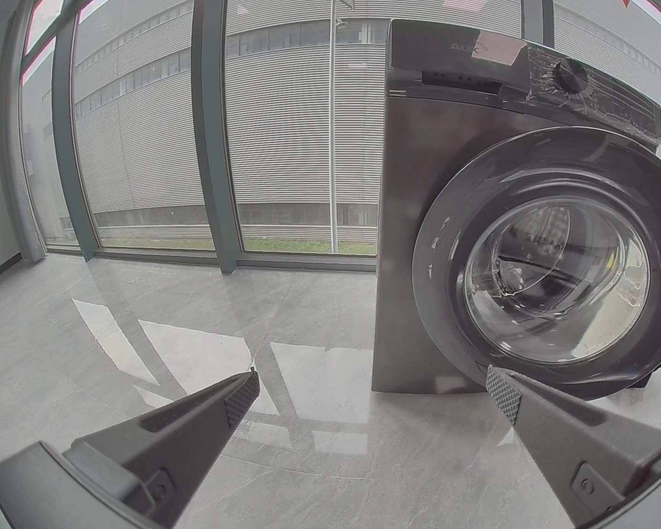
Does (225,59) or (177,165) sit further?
(177,165)

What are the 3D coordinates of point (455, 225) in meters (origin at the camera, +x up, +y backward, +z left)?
(0.059, -0.328, -0.186)

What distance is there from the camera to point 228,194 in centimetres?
116.8

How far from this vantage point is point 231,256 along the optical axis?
1259mm

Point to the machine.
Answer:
(481, 175)

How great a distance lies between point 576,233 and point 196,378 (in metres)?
1.06

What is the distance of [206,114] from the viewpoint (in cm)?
90.5

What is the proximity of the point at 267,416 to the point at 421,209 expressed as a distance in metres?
0.63

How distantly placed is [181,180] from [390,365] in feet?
4.39

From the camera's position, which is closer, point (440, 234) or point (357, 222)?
point (440, 234)

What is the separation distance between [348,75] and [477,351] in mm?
1074

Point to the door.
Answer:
(562, 259)

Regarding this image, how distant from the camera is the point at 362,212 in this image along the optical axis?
1.12 m

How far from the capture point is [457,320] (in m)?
0.41

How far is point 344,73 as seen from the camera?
831 millimetres

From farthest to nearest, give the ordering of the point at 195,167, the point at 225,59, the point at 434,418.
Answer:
the point at 195,167, the point at 225,59, the point at 434,418

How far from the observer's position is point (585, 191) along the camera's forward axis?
248mm

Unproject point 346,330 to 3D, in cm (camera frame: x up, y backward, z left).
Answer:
(-24.1, -86.8, -5.7)

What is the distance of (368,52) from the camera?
768 millimetres
